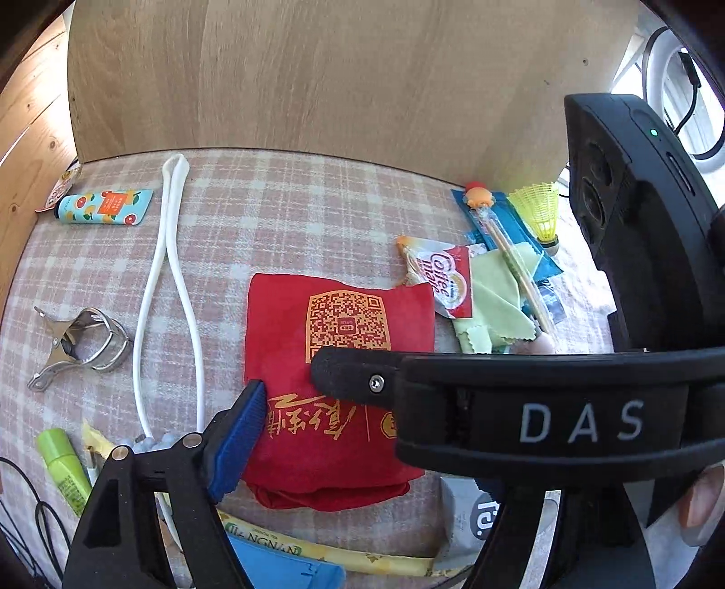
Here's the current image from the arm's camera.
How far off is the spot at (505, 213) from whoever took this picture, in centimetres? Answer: 23.2 centimetres from the camera.
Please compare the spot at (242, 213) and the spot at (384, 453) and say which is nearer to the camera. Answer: It looks like the spot at (384, 453) is nearer.
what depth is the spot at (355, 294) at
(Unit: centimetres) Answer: Around 12.2 centimetres.
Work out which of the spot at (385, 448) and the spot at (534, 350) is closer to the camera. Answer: The spot at (385, 448) is closest.
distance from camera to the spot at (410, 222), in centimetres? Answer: Maybe 21.2 centimetres.
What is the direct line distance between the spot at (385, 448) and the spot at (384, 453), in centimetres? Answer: Around 0.2 centimetres.
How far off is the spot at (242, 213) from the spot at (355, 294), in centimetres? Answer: Estimated: 11.9 centimetres.
